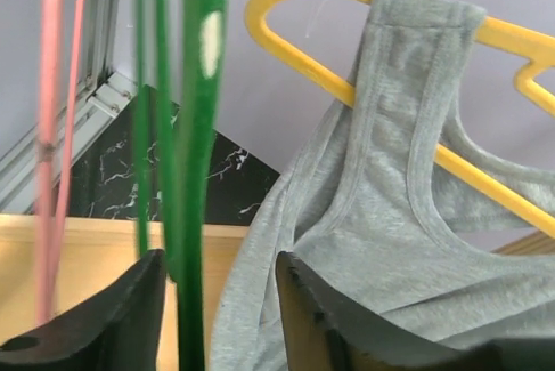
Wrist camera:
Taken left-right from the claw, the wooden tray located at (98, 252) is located 0.159 m left.
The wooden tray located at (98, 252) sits 0.536 m from the camera.
